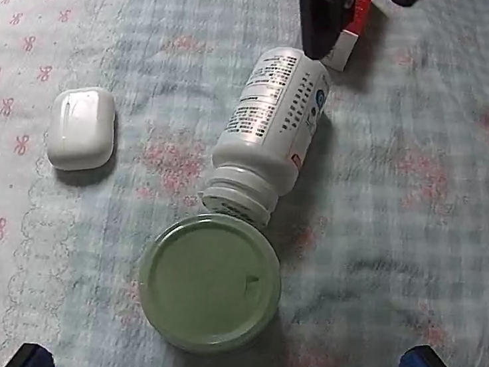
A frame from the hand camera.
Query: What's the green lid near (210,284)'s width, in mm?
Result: Around 69 mm across.
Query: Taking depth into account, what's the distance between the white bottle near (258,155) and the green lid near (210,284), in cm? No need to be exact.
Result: Straight line: 7 cm.
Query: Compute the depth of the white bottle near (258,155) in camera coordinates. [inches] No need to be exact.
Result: About 8 in from the camera.
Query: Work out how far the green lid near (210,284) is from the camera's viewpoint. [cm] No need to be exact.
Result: About 20 cm from the camera.
